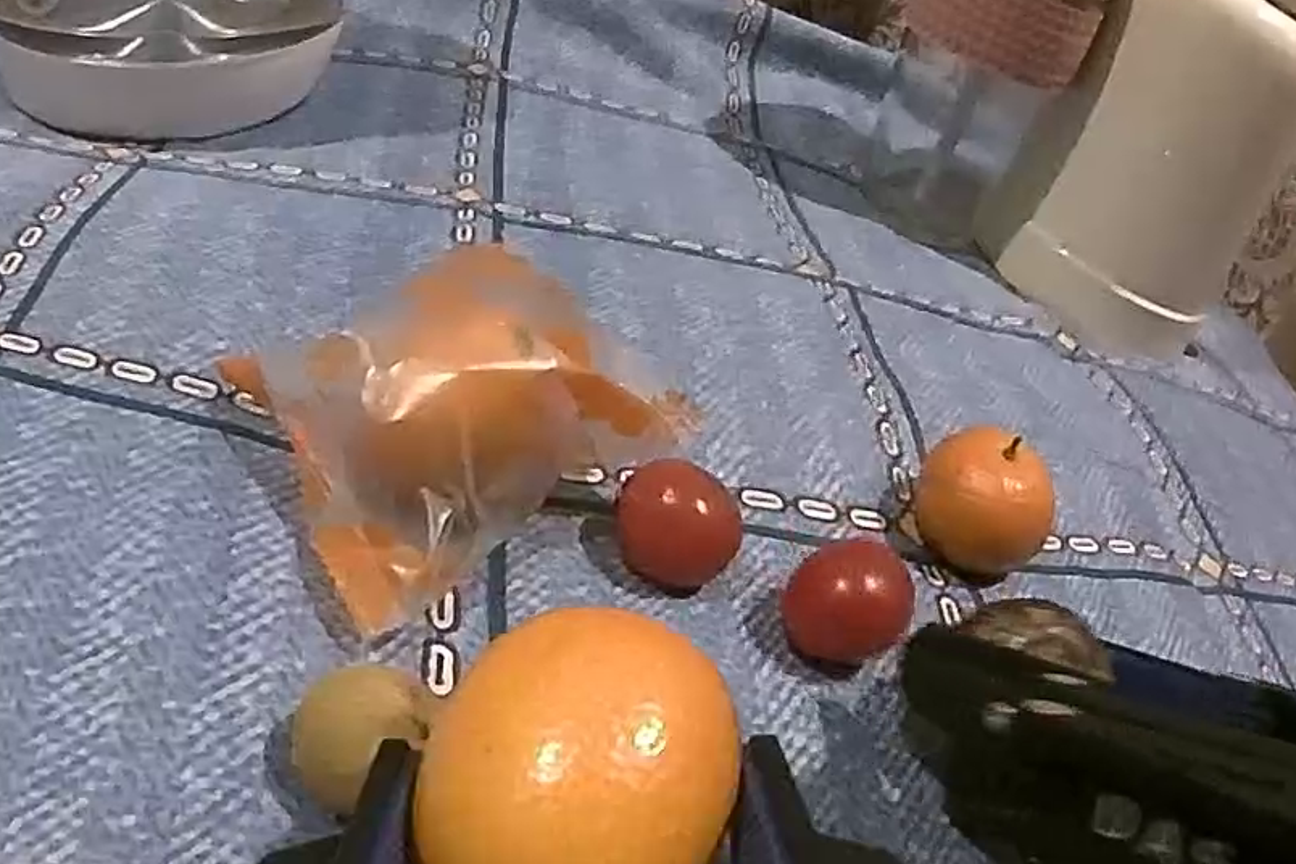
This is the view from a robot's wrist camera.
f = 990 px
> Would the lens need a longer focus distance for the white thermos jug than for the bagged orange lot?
yes
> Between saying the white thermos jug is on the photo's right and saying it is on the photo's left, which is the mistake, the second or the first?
the second
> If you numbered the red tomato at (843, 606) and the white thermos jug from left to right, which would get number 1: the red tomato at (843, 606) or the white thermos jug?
the red tomato
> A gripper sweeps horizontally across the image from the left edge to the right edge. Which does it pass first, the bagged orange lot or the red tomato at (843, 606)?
the bagged orange lot
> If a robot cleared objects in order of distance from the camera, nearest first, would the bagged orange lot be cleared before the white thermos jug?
yes
